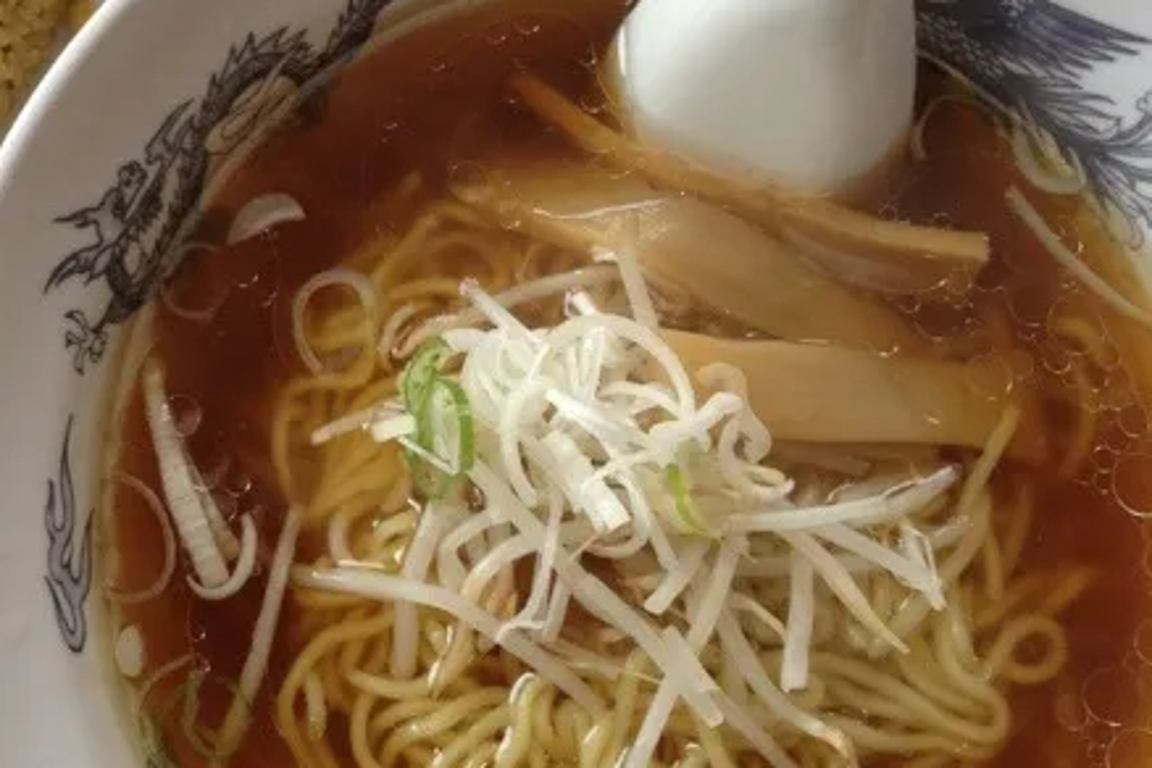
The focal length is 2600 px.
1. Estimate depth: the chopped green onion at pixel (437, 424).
423 millimetres
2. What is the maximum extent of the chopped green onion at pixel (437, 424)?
25 millimetres
